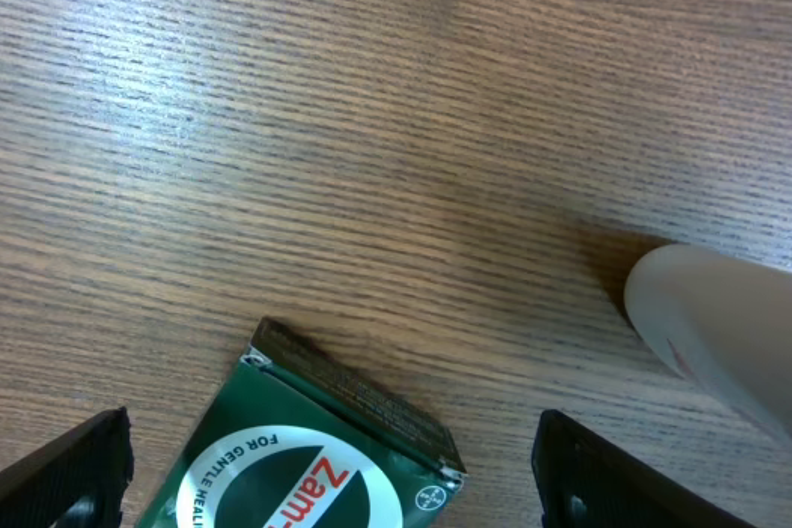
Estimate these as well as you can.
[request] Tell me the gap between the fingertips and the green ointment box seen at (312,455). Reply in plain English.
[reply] 0.024 m away.
